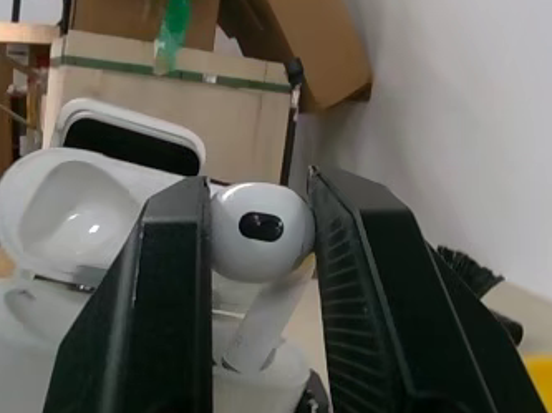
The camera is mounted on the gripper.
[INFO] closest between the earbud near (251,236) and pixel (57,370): pixel (57,370)
